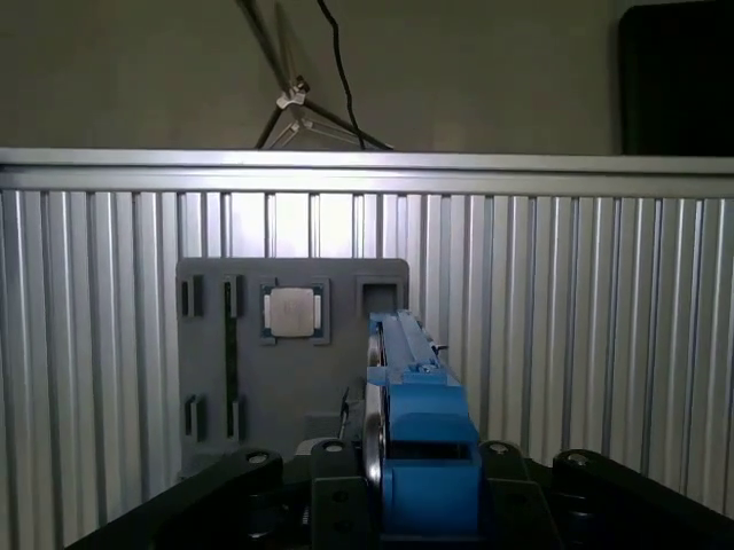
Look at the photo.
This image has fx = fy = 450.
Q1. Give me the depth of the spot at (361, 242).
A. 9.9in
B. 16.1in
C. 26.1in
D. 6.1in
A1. B.

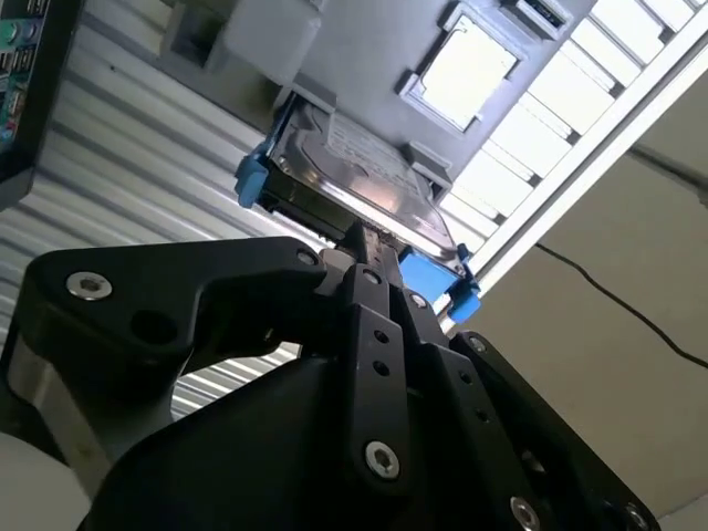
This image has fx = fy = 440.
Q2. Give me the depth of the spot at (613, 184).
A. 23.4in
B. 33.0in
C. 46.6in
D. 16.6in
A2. C.

